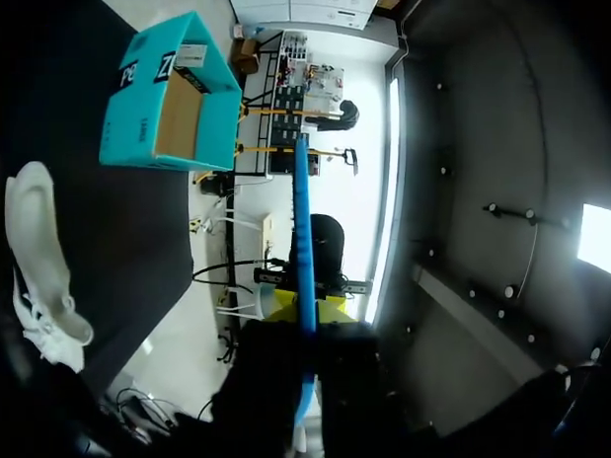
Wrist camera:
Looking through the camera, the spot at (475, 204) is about 2.15 m away.
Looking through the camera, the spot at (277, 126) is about 2.52 m away.
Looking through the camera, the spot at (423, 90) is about 2.57 m away.
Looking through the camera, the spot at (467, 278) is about 2.22 m away.
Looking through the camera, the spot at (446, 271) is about 2.65 m away.
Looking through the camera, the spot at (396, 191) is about 2.86 m away.
